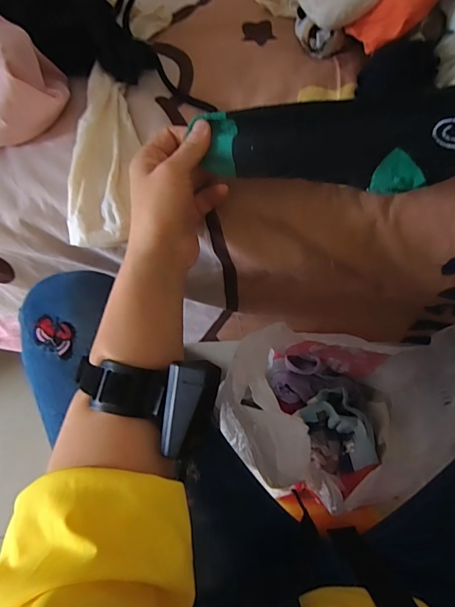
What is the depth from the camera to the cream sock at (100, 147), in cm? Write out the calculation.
Opposite edges: (116, 81), (91, 249)
Physical span across the line of sight ≈ 15.5 cm
Span in pixels = √((116 - 91)² + (249 - 81)²) = 170 px
Focal length ≈ 410 px
Depth = focal length · physical span / span in pixels = 410 · 15.5 / 170 = 37.4 cm
